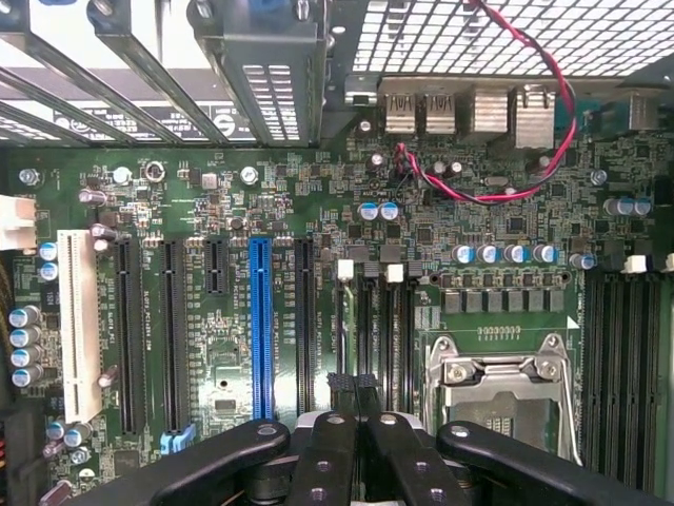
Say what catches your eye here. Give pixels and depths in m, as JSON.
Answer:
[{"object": "motherboard", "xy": [316, 211], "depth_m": 0.200}]

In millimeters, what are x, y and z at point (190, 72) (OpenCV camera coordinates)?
(-39, -49, 110)

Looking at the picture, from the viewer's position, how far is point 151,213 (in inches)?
7.69

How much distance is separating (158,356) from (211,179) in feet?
0.291

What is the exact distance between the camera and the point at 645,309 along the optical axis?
20.9cm

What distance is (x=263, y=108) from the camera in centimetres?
13.5

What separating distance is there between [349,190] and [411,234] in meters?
0.037

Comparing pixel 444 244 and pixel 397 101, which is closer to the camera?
pixel 397 101

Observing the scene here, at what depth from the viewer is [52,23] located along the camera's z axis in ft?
0.289

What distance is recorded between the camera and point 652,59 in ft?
0.495

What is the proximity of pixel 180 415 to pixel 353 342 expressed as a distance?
0.293 feet

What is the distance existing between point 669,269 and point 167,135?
9.37 inches

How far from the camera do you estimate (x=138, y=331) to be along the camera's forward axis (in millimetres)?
195

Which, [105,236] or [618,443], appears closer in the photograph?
[105,236]

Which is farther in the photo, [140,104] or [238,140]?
[238,140]

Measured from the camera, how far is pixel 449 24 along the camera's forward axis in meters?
0.124

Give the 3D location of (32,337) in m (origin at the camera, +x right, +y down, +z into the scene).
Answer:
(-0.141, 0.037, 0.190)

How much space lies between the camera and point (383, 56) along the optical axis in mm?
145
